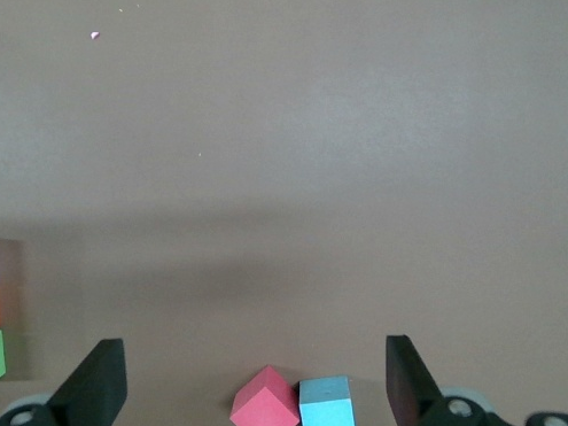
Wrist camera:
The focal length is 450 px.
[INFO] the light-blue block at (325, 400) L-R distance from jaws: 6.1 cm to the right
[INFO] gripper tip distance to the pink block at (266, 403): 41.0 cm
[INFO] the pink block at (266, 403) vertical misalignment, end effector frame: 24.2 cm down
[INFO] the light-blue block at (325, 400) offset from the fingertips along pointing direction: 33.6 cm
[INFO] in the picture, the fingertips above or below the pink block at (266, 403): above
